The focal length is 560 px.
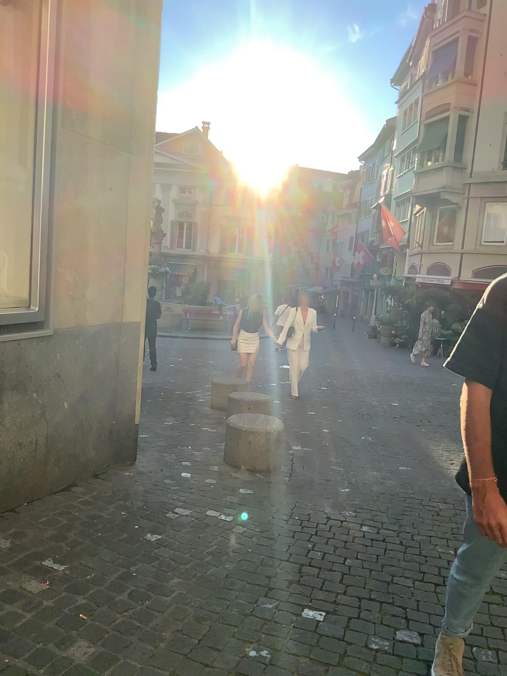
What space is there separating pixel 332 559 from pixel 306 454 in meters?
1.95

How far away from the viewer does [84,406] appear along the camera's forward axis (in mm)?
3801

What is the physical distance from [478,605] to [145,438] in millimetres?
3076

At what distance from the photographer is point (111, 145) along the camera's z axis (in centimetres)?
372

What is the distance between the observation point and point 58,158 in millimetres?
3275

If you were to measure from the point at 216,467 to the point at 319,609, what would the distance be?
6.34ft

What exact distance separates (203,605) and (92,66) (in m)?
3.12

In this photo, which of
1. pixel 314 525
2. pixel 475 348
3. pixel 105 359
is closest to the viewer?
pixel 475 348

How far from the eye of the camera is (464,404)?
170cm

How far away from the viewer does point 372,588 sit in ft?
9.03

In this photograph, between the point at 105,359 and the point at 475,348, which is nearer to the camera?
the point at 475,348

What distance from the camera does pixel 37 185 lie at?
129 inches

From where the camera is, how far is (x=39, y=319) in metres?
3.33

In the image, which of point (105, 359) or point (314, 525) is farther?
point (105, 359)

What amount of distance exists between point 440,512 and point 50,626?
268 centimetres

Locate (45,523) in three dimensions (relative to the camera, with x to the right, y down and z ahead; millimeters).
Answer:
(-1118, 1035, 3029)

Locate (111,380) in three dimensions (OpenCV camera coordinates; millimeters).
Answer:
(-1028, 361, 4082)

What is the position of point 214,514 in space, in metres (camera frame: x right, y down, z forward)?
(-0.24, 1.13, 3.46)

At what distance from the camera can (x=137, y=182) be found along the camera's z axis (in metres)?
4.09

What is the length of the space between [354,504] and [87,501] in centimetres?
178

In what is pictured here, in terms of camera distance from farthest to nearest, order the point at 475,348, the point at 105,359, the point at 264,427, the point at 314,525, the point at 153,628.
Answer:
1. the point at 264,427
2. the point at 105,359
3. the point at 314,525
4. the point at 153,628
5. the point at 475,348

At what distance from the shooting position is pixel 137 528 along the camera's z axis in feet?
10.2
